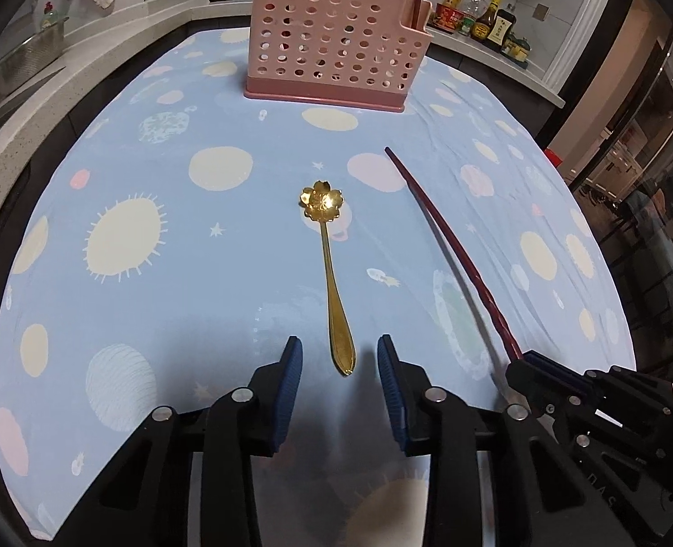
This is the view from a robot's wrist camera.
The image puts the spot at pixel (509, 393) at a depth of 139 mm.
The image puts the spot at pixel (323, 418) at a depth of 118 mm.
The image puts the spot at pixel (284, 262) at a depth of 154 mm.
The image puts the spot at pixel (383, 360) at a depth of 110 mm.
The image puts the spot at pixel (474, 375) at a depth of 142 mm.
